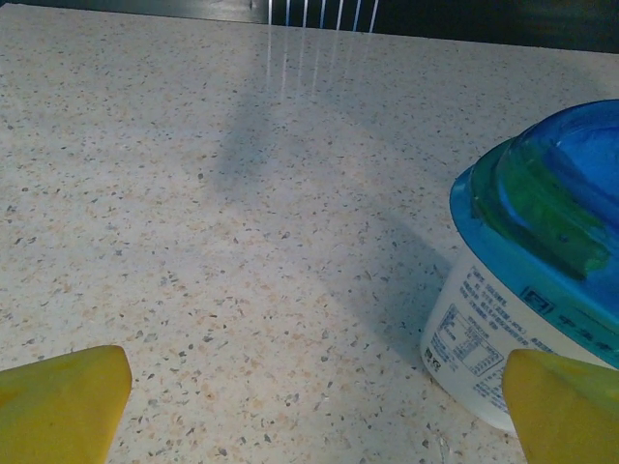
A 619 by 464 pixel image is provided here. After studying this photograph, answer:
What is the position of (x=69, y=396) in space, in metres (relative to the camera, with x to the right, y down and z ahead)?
(-0.047, 0.032, 0.073)

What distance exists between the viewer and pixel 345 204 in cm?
23.6

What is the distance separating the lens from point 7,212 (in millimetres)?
206

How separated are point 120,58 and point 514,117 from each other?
351 mm

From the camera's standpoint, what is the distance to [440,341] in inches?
5.94

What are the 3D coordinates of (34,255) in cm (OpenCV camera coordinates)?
(-14.0, 1.2, 19.0)

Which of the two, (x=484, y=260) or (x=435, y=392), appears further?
(x=435, y=392)

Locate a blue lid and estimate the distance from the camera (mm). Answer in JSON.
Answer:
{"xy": [537, 260], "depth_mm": 89}

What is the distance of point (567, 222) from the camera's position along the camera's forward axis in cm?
8.7

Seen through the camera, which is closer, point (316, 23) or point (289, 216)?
point (289, 216)

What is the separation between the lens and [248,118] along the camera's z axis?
28.7cm

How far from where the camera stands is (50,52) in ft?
1.065

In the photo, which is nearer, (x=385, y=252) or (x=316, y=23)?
(x=385, y=252)

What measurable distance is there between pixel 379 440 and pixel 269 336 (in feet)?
0.207

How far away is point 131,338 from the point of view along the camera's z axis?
16.7 centimetres

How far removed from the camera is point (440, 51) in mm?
405

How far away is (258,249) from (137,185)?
8.9cm
